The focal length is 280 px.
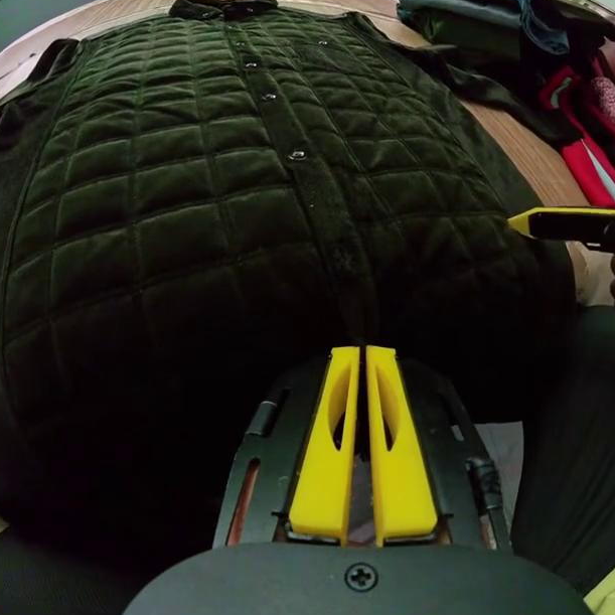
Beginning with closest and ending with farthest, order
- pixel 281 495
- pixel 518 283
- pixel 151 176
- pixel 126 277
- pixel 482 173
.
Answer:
1. pixel 281 495
2. pixel 126 277
3. pixel 151 176
4. pixel 518 283
5. pixel 482 173

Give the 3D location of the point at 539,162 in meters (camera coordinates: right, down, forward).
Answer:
(0.395, -0.287, 0.367)

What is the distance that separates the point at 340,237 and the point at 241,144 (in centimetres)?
11.8

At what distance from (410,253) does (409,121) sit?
197mm

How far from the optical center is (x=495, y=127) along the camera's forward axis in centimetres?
37.4

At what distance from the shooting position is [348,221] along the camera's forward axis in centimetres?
18.6

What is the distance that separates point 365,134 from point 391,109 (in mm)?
84

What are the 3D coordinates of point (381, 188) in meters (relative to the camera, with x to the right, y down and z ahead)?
(0.056, -0.097, 0.214)

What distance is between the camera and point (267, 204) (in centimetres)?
18.7

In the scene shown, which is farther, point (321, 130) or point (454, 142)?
point (454, 142)

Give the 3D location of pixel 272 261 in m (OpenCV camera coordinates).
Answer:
(-0.022, -0.028, 0.173)

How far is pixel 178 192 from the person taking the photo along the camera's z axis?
182 mm

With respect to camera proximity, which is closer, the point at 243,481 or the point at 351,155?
the point at 243,481

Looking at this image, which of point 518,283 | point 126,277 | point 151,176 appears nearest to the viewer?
point 126,277

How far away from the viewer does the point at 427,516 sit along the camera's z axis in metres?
0.051

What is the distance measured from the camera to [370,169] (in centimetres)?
22.1

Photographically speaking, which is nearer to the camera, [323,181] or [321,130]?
[323,181]

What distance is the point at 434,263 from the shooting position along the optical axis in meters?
0.199

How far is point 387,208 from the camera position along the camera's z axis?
0.674ft

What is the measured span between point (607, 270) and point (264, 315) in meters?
0.580

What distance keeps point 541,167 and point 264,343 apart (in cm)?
54.4

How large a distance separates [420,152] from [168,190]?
0.747 ft

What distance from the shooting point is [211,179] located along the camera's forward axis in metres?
0.191
